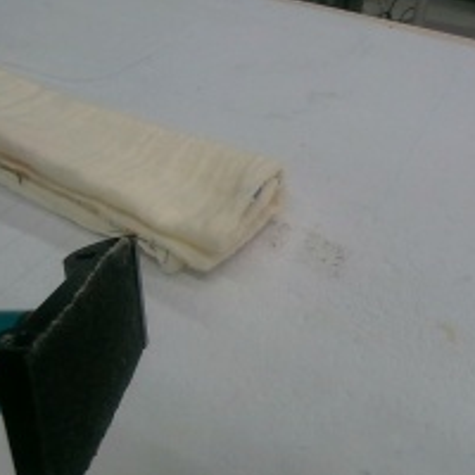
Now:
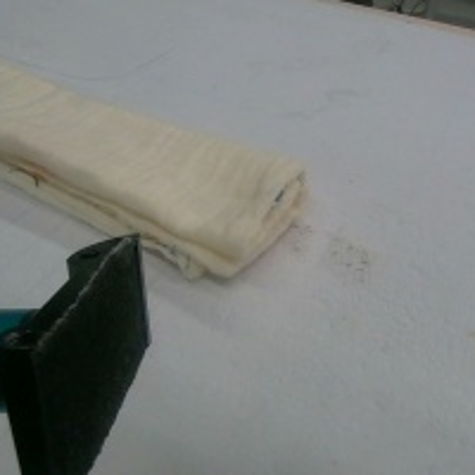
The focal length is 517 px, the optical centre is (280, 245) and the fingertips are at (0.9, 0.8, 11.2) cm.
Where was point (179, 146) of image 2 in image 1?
[161, 145]
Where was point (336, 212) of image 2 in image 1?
[313, 209]
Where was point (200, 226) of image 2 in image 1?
[180, 222]
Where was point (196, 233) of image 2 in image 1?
[176, 228]
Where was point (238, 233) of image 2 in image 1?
[217, 229]
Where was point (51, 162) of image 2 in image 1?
[35, 160]
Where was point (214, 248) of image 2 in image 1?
[194, 243]
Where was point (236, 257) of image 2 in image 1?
[214, 252]
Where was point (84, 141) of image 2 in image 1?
[67, 139]
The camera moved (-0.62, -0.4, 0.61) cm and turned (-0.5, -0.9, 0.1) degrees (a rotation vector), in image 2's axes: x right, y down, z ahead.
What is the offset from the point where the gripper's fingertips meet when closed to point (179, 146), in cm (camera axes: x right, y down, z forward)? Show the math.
In image 1: (161, 145)
Lens distortion: small
With the camera's turn undone = (161, 145) rotated by (0.5, 0.9, -0.1) degrees = (169, 141)
Parallax in x = 169 - 179 = -10 px
Pixels from centre = 169 - 280 = -111 px
Depth = (focal length * move right - pixels from centre * move ahead) / parallax = (517 * (-0.62) - (-111) * 0.61) / (-10) = (-320.54 - (-67.71)) / (-10) = -252.83 / (-10) = 25.3 cm
Right of the camera = (x - centre x) * depth / focal length = (179 - 280) * 25.3 / 517 = -4.9 cm
Down from the camera = (y - centre y) * depth / focal length = (146 - 245) * 25.3 / 517 = -4.8 cm
From the fingertips = (right, down, depth) - fingertips = (-4.9, -4.8, 25.3) - (0.9, 0.8, 11.2) = (-5.8, -5.6, 14.1) cm
Would the fingertips close on that exact spot? no
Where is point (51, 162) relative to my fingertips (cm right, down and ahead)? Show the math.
In image 1: (35, 160)
Lens distortion: small
With the camera's turn undone = (35, 160) rotated by (0.5, 0.9, -0.1) degrees = (44, 156)
Parallax in x = 44 - 51 = -7 px, too small to triangulate
Depth by eye ~ 23.2 cm
Right of the camera = (x - centre x) * depth / focal length = (51 - 280) * 23.2 / 517 = -10.3 cm
Down from the camera = (y - centre y) * depth / focal length = (162 - 245) * 23.2 / 517 = -3.7 cm
From the fingertips = (right, down, depth) - fingertips = (-10.3, -3.7, 23.2) - (0.9, 0.8, 11.2) = (-11.2, -4.5, 12.0) cm
Would the fingertips close on that exact spot? no
